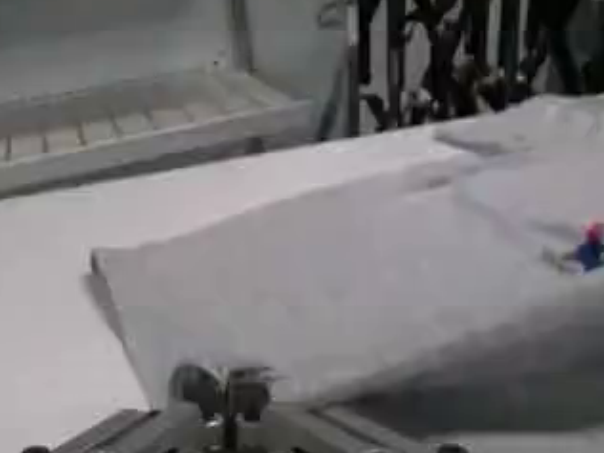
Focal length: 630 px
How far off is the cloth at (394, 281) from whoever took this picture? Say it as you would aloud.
forty-one centimetres
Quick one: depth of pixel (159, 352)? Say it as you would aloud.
thirty-four centimetres
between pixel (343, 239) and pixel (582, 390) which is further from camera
pixel (343, 239)
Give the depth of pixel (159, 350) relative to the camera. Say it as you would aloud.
thirty-four centimetres
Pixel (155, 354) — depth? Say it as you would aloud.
thirty-four centimetres
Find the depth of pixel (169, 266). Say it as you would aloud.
forty-three centimetres
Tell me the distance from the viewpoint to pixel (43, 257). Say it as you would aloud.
forty-six centimetres
